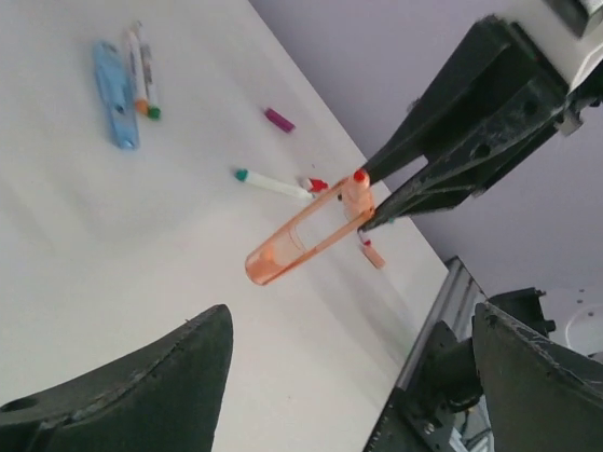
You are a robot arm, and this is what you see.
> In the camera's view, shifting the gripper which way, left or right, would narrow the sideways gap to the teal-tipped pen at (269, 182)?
left
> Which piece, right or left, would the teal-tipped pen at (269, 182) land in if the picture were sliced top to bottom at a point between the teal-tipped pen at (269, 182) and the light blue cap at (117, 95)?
right
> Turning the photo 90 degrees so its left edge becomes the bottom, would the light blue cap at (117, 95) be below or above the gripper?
below
